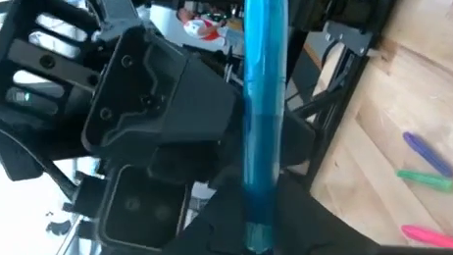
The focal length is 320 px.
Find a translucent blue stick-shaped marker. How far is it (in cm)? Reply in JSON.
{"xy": [261, 104], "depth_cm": 8.7}
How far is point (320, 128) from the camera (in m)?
0.64
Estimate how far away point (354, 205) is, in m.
0.49
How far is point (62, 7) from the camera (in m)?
0.15
